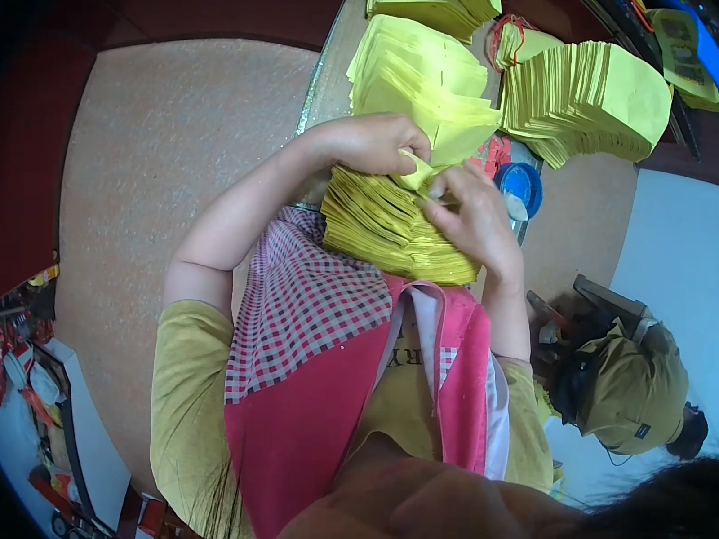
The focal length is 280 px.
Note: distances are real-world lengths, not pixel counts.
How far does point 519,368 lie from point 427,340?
6.70 inches

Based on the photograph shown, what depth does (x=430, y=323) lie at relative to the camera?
0.25 metres

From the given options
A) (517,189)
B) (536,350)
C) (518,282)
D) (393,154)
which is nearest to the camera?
(393,154)

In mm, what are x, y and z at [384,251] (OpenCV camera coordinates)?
(29, -21, 317)

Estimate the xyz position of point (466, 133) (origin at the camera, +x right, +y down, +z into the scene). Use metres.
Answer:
(0.131, -0.171, 0.294)

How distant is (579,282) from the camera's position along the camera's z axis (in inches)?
45.71

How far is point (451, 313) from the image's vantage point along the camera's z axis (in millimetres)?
271

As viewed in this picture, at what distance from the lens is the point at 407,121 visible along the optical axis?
241 mm

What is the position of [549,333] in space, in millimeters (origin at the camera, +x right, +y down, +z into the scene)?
(957, 327, 1122)

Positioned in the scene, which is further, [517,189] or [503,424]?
[517,189]

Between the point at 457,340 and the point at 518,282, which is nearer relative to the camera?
the point at 457,340

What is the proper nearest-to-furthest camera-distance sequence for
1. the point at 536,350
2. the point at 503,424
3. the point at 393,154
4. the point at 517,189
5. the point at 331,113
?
the point at 503,424 → the point at 393,154 → the point at 331,113 → the point at 517,189 → the point at 536,350

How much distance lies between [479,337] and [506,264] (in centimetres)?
9.0

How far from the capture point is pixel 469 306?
0.27m

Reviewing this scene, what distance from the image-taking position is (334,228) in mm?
303

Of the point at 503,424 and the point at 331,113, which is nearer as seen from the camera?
the point at 503,424

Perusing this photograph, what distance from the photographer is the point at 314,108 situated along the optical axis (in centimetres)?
35.9

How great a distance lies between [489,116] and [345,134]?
209 millimetres

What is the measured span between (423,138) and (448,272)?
0.17m

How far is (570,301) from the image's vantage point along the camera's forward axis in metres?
1.24

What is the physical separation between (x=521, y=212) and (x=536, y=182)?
0.08 m

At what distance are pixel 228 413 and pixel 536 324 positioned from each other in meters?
1.43

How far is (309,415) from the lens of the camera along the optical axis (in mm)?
161
